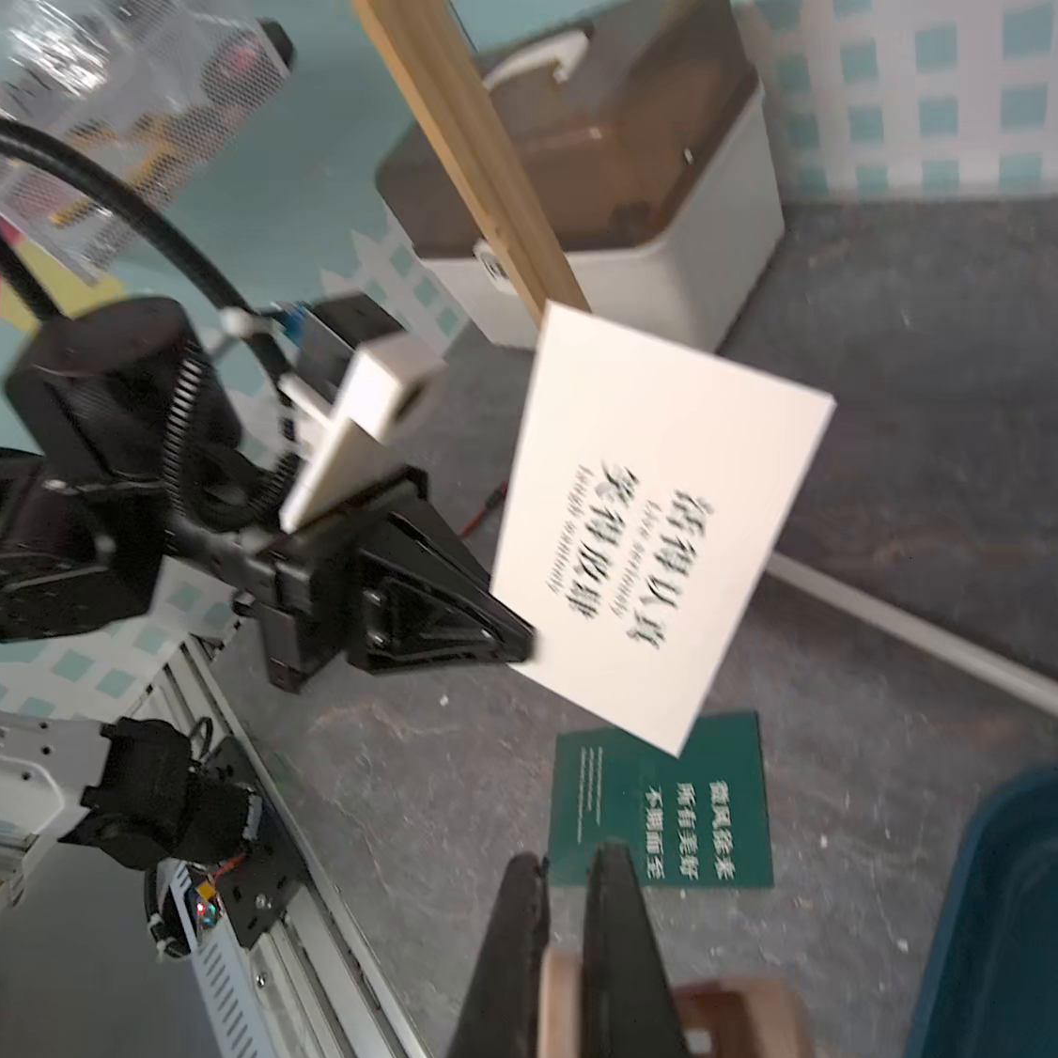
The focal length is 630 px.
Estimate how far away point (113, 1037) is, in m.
0.52
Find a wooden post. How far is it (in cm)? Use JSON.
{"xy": [415, 37], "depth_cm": 23.3}
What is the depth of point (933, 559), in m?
0.39
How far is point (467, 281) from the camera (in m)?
0.65
